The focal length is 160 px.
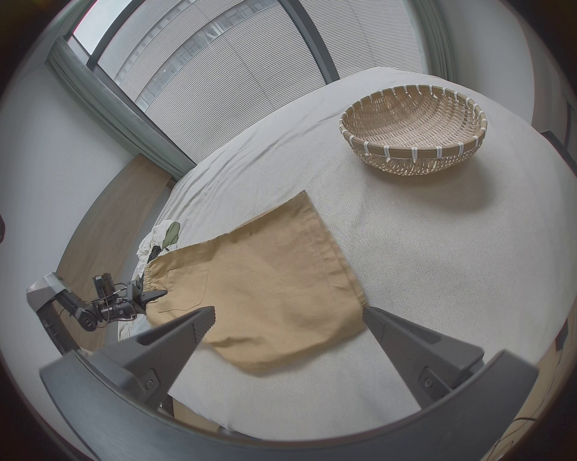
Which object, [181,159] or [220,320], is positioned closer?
[220,320]

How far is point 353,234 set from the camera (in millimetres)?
212

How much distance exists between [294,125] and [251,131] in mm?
450

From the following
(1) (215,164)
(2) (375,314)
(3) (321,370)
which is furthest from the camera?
(1) (215,164)

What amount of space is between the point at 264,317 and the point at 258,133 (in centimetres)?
85.7

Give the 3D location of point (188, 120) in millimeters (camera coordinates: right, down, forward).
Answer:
(-815, -912, 969)

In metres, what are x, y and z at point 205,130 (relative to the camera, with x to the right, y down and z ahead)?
(-0.683, -0.847, 1.063)

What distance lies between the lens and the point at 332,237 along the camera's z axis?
22.7cm

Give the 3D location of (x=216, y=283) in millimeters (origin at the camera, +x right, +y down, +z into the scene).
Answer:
(-138, 100, 276)

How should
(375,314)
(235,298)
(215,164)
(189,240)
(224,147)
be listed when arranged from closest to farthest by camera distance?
(375,314)
(235,298)
(189,240)
(215,164)
(224,147)

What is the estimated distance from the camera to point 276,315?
19.7cm

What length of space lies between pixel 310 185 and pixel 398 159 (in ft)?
0.576

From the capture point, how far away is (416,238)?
164 millimetres

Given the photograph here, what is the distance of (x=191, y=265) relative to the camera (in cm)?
33.7

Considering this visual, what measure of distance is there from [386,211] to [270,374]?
0.932ft

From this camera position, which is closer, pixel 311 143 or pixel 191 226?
pixel 311 143

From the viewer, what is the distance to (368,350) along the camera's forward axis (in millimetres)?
134

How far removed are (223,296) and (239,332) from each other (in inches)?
3.13

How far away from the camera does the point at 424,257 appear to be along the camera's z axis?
14.9 centimetres

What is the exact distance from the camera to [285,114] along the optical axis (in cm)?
73.1

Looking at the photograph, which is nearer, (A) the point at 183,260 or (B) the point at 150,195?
(A) the point at 183,260

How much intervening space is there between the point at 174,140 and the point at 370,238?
5.362 feet

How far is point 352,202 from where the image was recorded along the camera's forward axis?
9.50 inches
